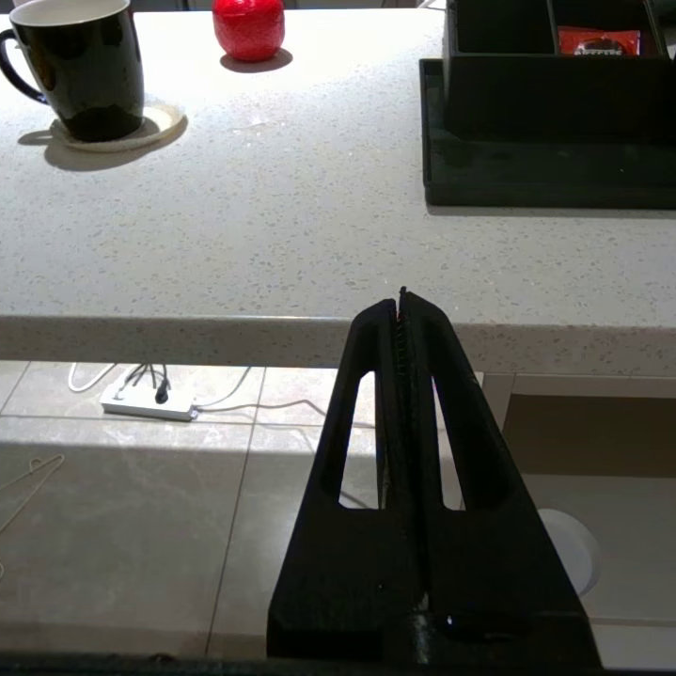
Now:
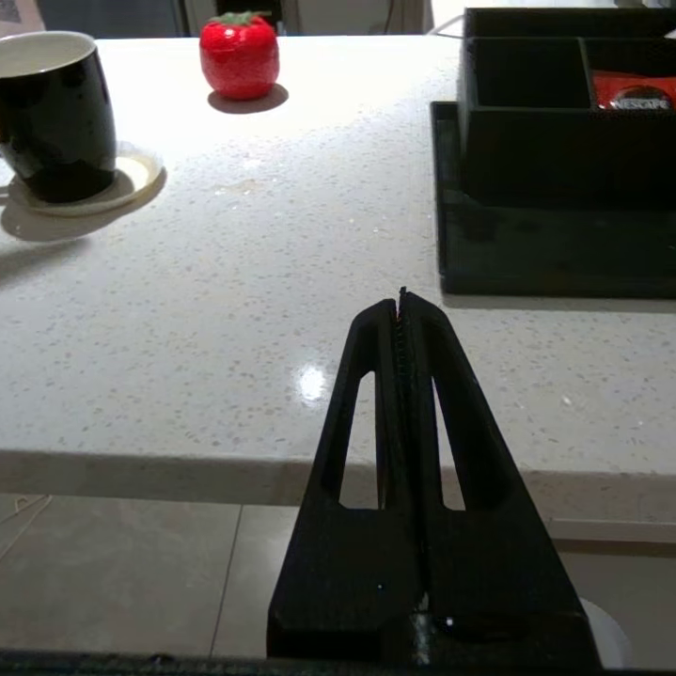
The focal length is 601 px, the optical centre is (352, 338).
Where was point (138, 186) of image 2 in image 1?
[163, 128]
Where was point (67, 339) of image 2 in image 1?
[113, 241]
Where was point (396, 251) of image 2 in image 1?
[388, 175]
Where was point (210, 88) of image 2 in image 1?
[222, 51]
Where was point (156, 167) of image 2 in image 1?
[178, 114]
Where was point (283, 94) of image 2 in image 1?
[288, 57]
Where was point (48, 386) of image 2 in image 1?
[100, 273]
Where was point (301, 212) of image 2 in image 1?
[307, 147]
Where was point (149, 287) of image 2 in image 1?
[179, 203]
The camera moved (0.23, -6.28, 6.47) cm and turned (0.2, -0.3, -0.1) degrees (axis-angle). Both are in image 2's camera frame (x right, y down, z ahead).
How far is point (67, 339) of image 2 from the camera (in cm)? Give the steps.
In image 1: (113, 241)
Lens distortion: small
Corrected for the turn = (113, 241) rotated by (-0.2, 0.3, 0.1) degrees = (117, 243)
Disparity in y = 243 − 339 = -96 px
Pixels from centre = 243 − 338 = -95 px
Depth = (focal length × move down − pixels from centre × move ahead) / disparity = (601 × (-6.28) − (-95) × 6.47) / (-96) = (-3774.28 − (-614.65)) / (-96) = -3159.63 / (-96) = 32.9 cm
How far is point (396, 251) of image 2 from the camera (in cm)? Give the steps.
In image 1: (388, 175)
Lens distortion: small
Corrected for the turn = (388, 175) rotated by (-0.2, 0.3, 0.1) degrees = (391, 177)
Disparity in y = 177 − 251 = -74 px
Pixels from centre = 177 − 338 = -161 px
Depth = (focal length × move down − pixels from centre × move ahead) / disparity = (601 × (-6.28) − (-161) × 6.47) / (-74) = (-3774.28 − (-1041.67)) / (-74) = -2732.61 / (-74) = 36.9 cm
